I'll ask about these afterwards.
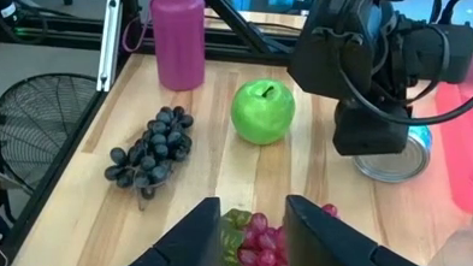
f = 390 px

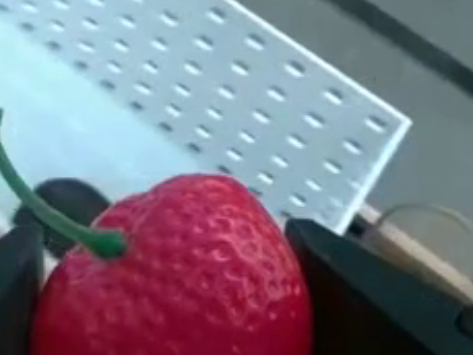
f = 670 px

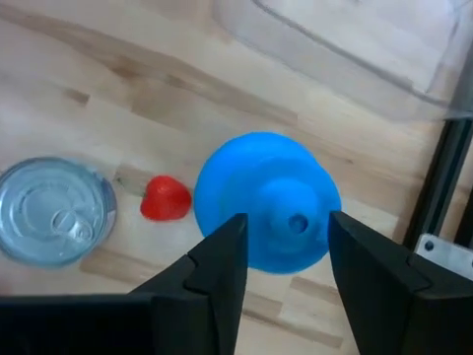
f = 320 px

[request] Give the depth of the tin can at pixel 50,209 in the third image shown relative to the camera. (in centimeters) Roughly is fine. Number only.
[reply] 26
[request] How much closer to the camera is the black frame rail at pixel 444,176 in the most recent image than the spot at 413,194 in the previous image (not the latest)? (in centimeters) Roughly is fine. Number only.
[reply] 125
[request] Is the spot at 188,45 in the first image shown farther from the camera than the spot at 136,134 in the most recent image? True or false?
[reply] True.
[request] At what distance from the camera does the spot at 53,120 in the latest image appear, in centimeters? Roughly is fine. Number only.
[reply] 29
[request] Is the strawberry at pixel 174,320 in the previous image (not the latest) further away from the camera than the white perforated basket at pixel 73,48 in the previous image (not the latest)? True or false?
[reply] False.
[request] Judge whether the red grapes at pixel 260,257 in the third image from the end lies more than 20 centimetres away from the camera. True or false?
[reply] True.
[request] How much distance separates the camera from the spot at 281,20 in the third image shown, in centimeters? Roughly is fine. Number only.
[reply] 29
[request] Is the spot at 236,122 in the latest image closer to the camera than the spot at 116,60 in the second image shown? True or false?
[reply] True.
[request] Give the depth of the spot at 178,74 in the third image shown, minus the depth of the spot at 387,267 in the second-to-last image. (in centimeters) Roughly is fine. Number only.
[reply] 20
